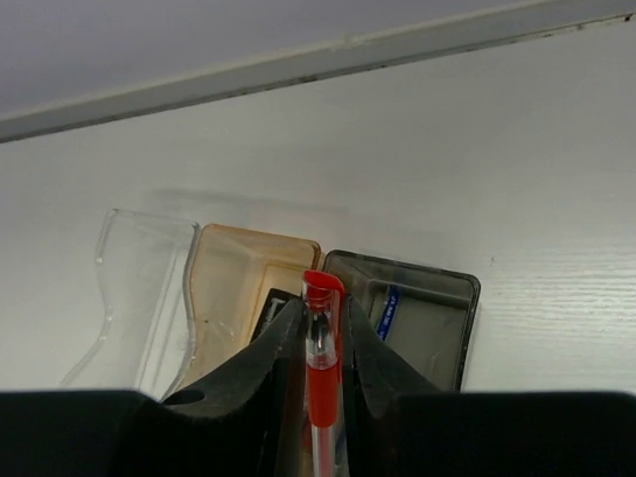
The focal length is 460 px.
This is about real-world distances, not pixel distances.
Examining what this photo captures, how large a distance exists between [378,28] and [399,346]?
0.784ft

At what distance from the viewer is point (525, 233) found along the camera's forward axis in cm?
26.8

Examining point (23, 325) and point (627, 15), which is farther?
point (23, 325)

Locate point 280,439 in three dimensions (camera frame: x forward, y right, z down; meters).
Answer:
(0.082, -0.007, 0.036)

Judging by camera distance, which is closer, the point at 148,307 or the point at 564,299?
the point at 564,299

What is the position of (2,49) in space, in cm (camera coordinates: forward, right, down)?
(41.0, -27.0, -16.2)

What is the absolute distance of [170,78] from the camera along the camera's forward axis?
0.428 m

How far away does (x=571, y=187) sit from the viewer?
0.264 m

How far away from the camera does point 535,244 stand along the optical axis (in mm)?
264

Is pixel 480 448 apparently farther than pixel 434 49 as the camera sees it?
No

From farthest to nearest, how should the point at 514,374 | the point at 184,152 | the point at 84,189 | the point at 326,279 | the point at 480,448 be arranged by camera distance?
the point at 84,189, the point at 184,152, the point at 514,374, the point at 326,279, the point at 480,448

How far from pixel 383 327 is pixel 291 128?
0.168 m

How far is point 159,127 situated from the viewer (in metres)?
0.411

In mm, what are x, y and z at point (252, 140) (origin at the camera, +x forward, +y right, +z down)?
(366, -51, -77)

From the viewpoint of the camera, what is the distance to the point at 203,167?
379mm

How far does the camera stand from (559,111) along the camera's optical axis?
0.279m

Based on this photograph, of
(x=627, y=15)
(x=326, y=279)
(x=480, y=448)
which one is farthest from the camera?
(x=627, y=15)

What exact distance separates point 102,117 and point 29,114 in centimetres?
11.1

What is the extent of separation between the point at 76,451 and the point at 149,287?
0.355 m

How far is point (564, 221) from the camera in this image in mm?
261

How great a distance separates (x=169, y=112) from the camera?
1.349ft

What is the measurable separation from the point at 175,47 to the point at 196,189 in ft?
0.403

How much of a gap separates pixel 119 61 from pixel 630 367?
1.457ft
